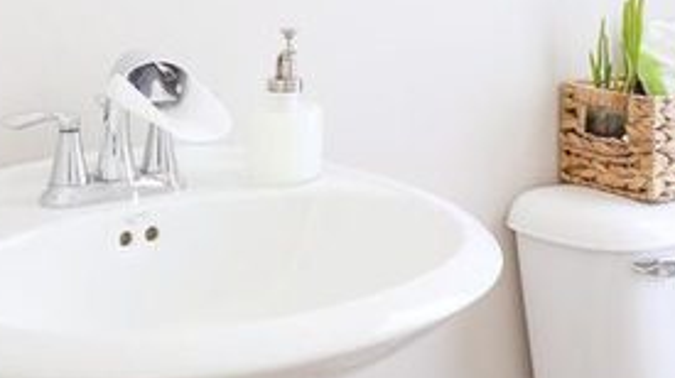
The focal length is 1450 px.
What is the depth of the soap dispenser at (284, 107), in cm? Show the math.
Edges: (285, 28), (285, 185)
Real size ~ 16.8 cm
Size in the image = 185 - 28 = 157 px
Distance = focal length * real size / size in the image = 1450 * 16.8 / 157 = 155.2 cm
